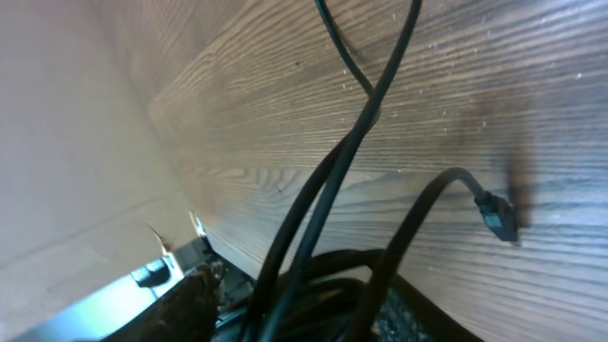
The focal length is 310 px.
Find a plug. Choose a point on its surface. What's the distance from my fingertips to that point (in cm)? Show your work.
Where the fingertips would meet: at (300, 282), depth ≈ 9.5 cm
Plug: at (497, 210), depth ≈ 16.4 cm
Forward = object depth - fingertip depth = 16.4 - 9.5 = 6.9 cm
Right of the fingertips ≈ 10.5 cm
Down from the fingertips ≈ -1.3 cm
Distance = sqrt(forward^2 + right^2 + down^2) = sqrt(6.9^2 + 10.5^2 + (-1.3)^2) = 12.6 cm
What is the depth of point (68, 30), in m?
0.689
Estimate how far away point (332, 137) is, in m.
0.262
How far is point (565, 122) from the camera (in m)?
0.134
